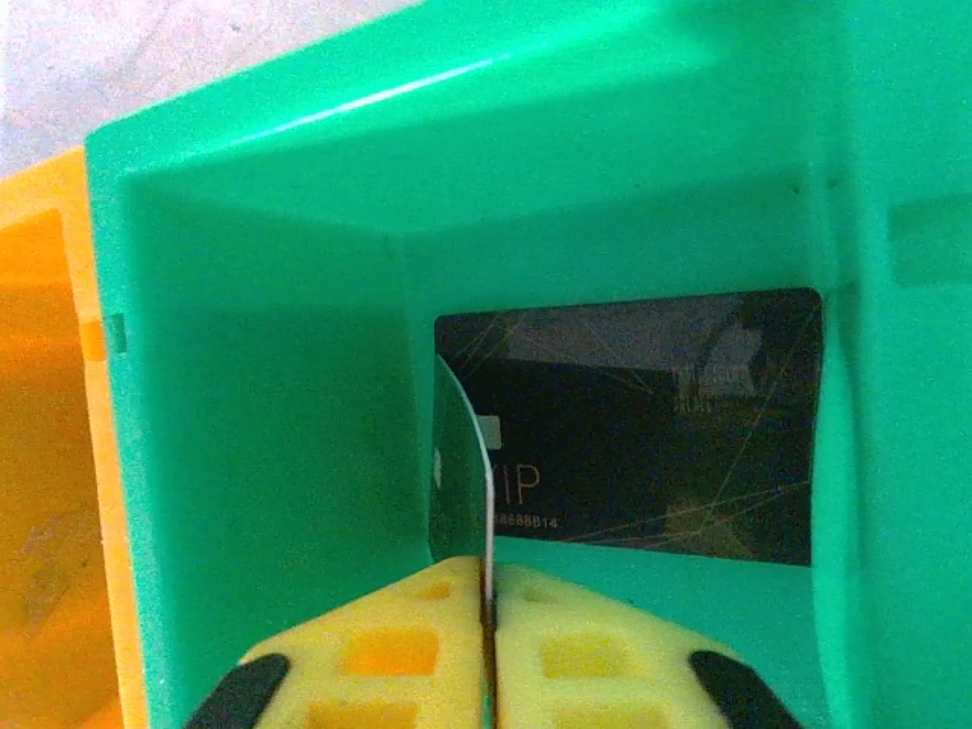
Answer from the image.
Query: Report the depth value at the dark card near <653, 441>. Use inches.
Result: Roughly 5.2 inches.
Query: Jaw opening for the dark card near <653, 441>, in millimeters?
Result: About 68 millimeters.
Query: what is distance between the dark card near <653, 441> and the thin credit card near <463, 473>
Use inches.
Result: I'd say 1.7 inches.
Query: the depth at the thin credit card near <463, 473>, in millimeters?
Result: 128 millimeters.
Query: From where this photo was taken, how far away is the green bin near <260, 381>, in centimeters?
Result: Its depth is about 11.8 centimeters.
